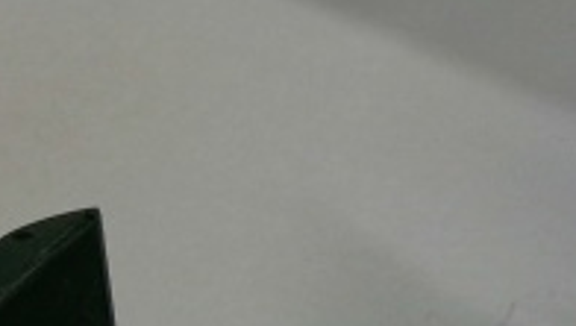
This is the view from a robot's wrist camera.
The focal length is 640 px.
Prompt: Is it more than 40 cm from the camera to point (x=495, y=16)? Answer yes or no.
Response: No.

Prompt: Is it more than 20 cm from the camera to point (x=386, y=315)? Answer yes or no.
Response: No.

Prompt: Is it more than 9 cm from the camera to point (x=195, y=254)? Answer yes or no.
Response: Yes.

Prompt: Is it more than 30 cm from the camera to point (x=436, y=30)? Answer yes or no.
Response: No.

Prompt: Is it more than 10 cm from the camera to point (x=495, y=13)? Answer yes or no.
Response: Yes.

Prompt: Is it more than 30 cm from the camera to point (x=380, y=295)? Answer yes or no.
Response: No.

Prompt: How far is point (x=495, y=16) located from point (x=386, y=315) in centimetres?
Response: 10.1

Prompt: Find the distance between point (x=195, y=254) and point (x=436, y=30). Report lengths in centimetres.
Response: 9.6

